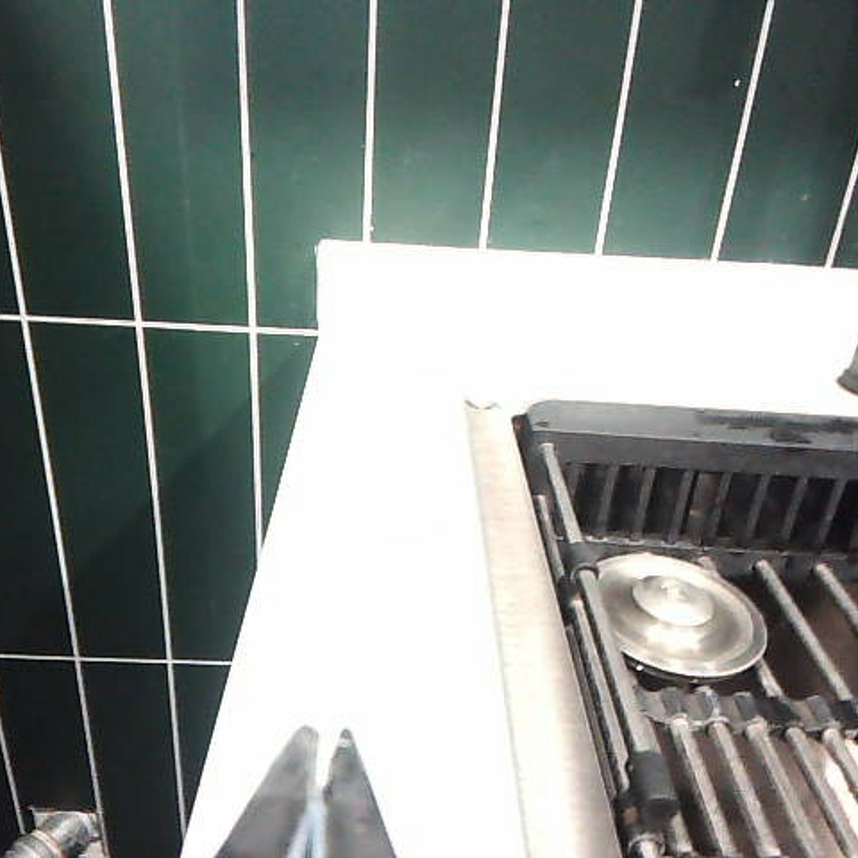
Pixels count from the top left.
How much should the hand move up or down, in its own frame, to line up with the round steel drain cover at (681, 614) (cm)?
down: 17.8 centimeters
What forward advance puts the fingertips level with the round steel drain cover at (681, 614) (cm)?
22.6 centimeters
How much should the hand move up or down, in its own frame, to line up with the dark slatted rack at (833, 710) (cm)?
down: 19.6 centimeters
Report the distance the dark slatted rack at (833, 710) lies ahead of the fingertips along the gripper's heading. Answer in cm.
18.6 centimeters
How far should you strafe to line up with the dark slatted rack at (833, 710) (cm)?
right: 19.2 centimeters
